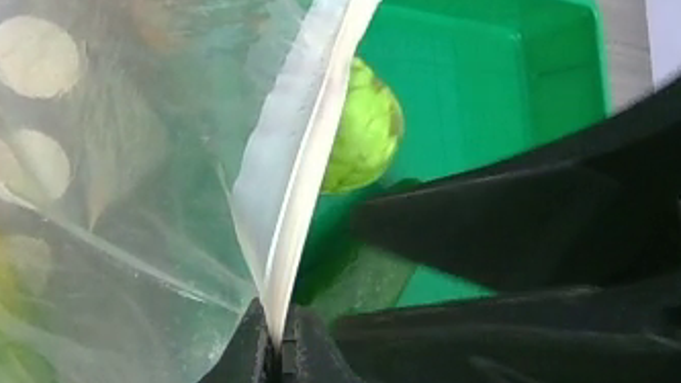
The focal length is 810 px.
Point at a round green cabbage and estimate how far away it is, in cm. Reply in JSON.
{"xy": [360, 123], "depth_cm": 35.2}
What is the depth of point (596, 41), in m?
0.572
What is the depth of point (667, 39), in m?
0.827
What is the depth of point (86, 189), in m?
0.252
